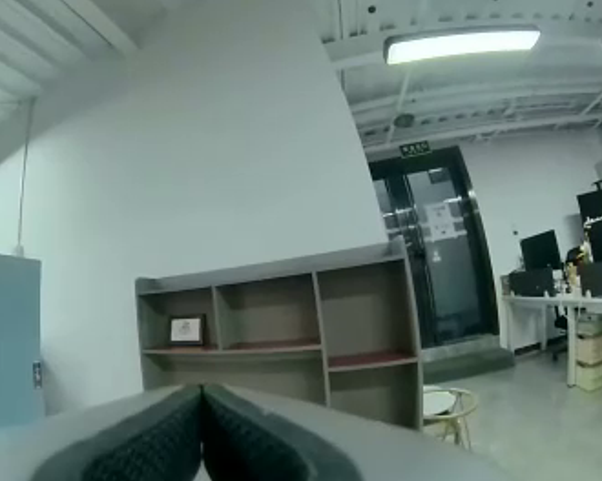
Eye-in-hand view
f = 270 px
1. How far is the spot at (230, 296) from me, looking through this camera? Round it. Answer in a sentence.
It's roughly 91 cm from the lens.
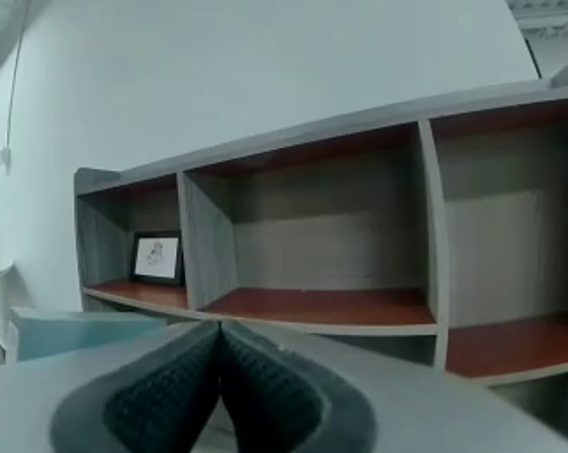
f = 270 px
2. How far is the spot at (214, 193) from me, looking through this camera? Round it. Answer in a sentence.
It's roughly 41 cm from the lens.
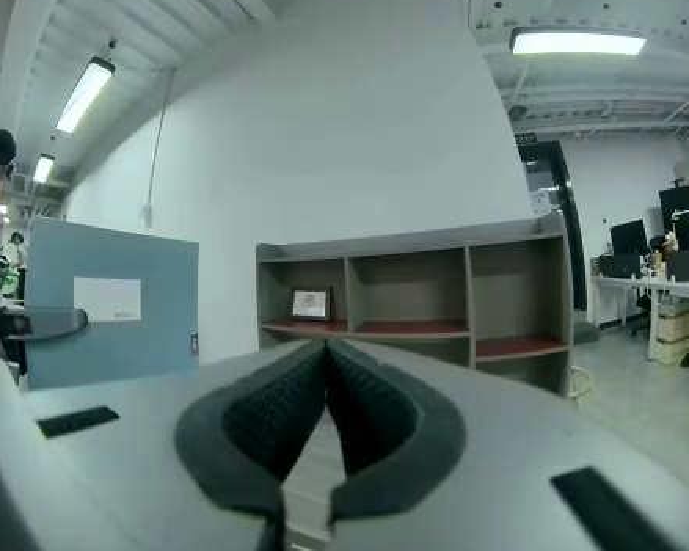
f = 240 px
3. How far is the spot at (160, 179) from me, looking through this camera? Round it. Answer in a sentence.
It's roughly 112 cm from the lens.
